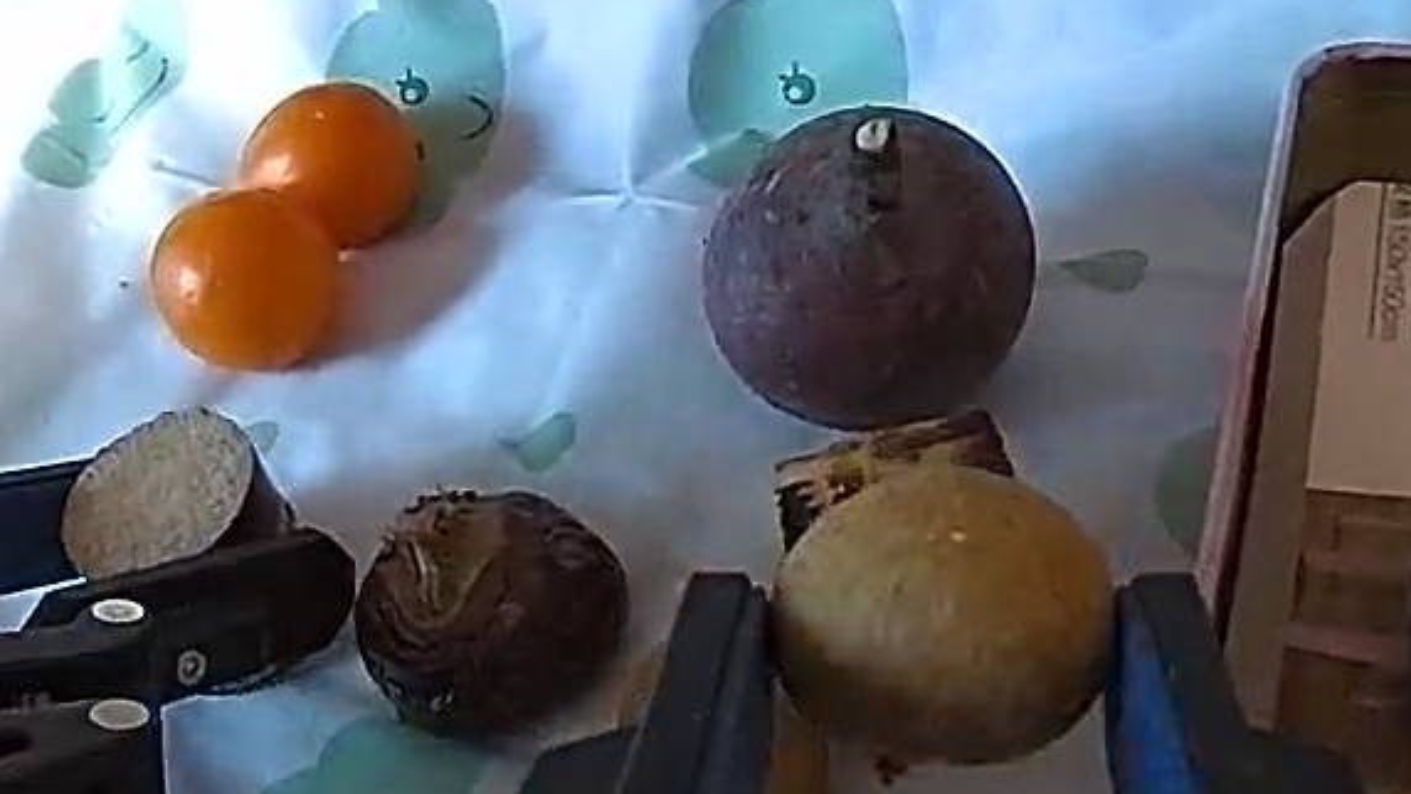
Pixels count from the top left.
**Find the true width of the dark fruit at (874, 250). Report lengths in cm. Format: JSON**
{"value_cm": 4.6}

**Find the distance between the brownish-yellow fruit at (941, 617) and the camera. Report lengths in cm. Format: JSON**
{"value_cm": 11.2}

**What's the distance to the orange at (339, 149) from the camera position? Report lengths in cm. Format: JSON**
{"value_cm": 28.5}

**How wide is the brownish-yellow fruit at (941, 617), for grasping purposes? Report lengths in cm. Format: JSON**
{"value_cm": 2.6}

